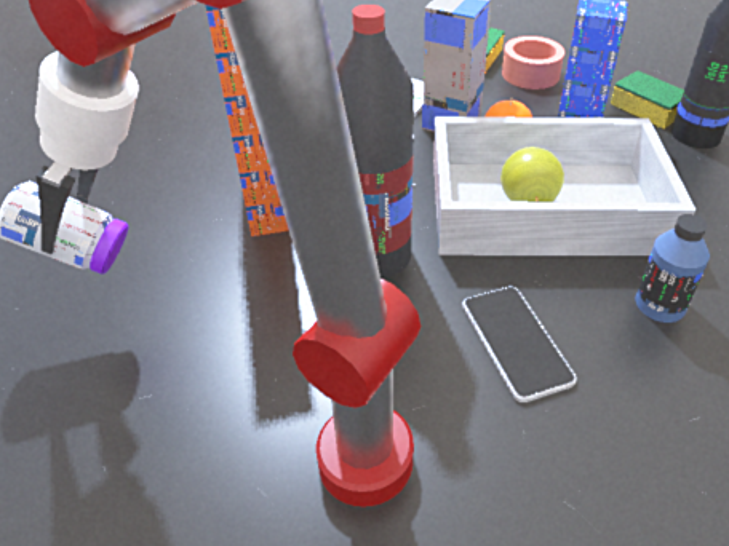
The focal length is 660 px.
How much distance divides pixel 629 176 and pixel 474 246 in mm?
287

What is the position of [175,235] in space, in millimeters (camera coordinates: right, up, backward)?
(-239, 49, -858)

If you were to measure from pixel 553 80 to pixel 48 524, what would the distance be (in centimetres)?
94.4

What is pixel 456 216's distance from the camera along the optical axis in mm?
769

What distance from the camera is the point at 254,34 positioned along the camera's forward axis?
325 mm

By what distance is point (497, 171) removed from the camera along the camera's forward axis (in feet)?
3.042

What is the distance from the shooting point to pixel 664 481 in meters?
0.594

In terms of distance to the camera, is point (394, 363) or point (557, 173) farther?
point (557, 173)

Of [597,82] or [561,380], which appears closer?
[561,380]

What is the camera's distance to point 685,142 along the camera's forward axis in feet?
3.163

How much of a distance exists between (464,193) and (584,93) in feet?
0.816

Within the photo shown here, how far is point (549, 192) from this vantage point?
2.678ft

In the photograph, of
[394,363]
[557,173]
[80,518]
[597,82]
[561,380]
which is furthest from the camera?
[597,82]

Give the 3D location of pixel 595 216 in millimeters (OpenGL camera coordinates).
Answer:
(273, 67, -759)

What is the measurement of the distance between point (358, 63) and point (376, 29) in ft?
0.115

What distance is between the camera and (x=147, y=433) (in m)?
0.657

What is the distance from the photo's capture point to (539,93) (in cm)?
108.5
